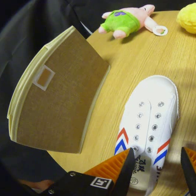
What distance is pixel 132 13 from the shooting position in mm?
283

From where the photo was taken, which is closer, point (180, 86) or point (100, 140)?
point (180, 86)

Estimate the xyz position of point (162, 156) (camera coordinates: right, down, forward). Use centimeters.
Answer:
(7.0, 8.4, 11.7)

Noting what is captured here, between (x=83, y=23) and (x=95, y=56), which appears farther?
(x=83, y=23)

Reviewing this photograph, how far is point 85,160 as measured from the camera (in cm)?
25.4

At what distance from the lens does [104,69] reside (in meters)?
0.303

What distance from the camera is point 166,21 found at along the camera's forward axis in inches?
12.16

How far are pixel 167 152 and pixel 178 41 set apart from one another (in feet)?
0.959

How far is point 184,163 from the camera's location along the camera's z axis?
0.083 meters

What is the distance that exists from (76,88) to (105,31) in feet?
0.849

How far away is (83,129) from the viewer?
27.2cm

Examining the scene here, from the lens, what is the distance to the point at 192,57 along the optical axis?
183mm

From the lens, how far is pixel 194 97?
5.98 inches

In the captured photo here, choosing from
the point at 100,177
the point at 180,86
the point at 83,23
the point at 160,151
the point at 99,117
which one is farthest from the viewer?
the point at 83,23

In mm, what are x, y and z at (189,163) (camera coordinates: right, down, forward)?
(75, 73, 74)

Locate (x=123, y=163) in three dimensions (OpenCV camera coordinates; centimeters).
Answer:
(1.8, 7.3, 10.2)

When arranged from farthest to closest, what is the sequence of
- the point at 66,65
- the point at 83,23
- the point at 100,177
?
the point at 83,23, the point at 66,65, the point at 100,177

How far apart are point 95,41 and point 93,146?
19.00 inches

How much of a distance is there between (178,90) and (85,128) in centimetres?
21.9

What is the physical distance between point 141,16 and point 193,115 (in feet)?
1.178

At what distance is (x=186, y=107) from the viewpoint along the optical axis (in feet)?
0.512

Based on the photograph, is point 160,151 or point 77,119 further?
point 77,119
